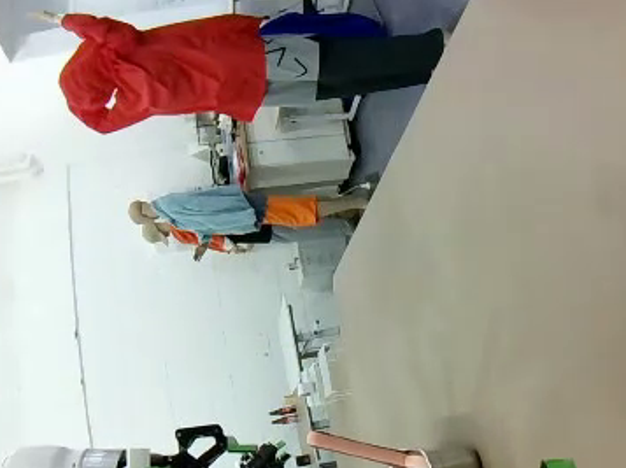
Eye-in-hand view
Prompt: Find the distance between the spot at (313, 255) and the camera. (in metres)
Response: About 4.987 metres from the camera.

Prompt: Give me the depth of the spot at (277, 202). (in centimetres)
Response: I'd estimate 436.4 centimetres.

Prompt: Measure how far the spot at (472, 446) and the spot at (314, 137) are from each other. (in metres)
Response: About 3.720 metres, straight-line.

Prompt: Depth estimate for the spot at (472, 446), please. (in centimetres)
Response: I'd estimate 60.6 centimetres.

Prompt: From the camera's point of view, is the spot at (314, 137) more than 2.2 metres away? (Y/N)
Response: Y.

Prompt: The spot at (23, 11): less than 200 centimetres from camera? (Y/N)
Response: N.

